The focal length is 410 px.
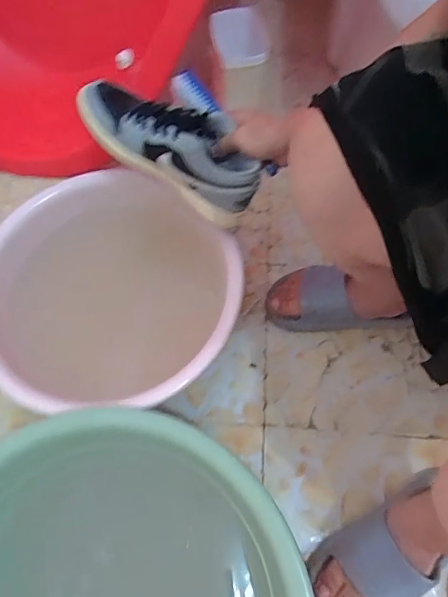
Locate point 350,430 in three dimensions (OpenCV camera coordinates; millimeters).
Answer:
(194, 206, 631)

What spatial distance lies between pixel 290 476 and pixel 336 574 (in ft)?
0.43

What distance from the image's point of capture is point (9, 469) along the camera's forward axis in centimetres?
50.8

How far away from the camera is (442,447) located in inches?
23.99

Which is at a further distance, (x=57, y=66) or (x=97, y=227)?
(x=57, y=66)

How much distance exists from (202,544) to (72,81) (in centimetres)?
95.6

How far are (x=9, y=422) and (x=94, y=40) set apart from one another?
74.3cm

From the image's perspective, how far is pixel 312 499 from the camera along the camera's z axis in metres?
0.58

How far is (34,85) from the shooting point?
35.15 inches

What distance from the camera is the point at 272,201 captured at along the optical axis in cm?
81.6

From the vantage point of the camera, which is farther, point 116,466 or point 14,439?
point 116,466

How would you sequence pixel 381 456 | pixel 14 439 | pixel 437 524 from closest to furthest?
1. pixel 14 439
2. pixel 437 524
3. pixel 381 456

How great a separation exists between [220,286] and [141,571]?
504 mm

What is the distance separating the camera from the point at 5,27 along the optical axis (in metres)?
0.75

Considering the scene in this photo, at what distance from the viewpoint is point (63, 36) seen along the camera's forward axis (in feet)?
2.59

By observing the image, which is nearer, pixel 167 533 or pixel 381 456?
pixel 167 533

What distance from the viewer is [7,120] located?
0.81m

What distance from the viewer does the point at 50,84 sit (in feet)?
3.00

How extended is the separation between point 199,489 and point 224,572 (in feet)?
0.34

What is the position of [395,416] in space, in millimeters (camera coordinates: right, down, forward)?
(266, 187, 638)

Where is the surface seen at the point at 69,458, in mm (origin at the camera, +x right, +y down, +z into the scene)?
(-209, 217, 538)

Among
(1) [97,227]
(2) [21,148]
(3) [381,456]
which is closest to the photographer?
(3) [381,456]

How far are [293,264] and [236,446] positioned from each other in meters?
0.34
